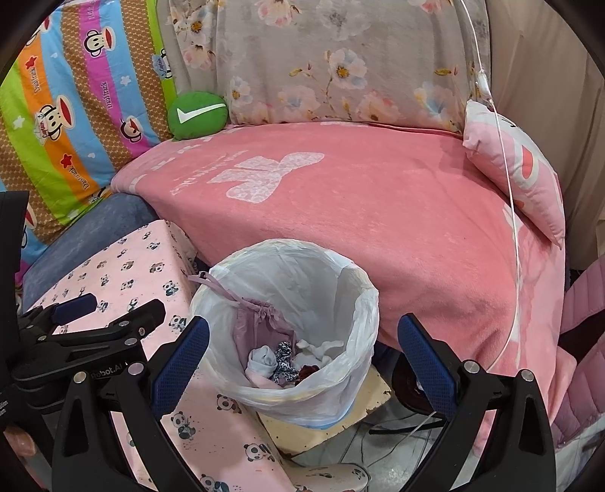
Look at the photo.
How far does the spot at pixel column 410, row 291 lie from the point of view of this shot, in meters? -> 0.293 meters
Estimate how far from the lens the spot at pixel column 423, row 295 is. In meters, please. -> 0.284 meters
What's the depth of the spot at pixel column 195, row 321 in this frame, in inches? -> 4.0 inches
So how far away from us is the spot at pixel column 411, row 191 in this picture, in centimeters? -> 40.0 centimeters
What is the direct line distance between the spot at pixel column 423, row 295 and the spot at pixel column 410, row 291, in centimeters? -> 2.0 centimeters
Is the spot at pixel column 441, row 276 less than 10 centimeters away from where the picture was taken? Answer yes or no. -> No
